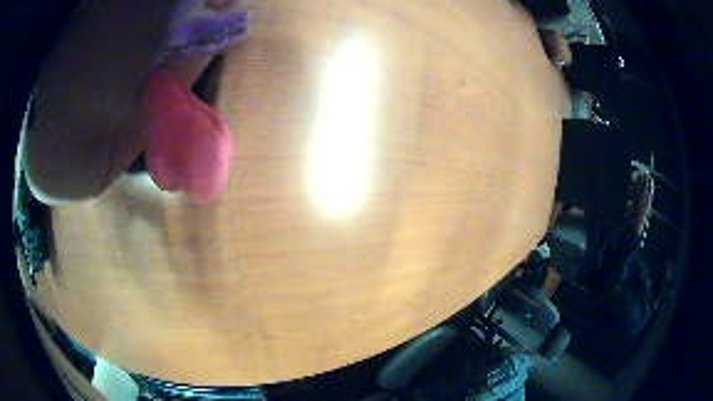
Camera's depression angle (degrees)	61°
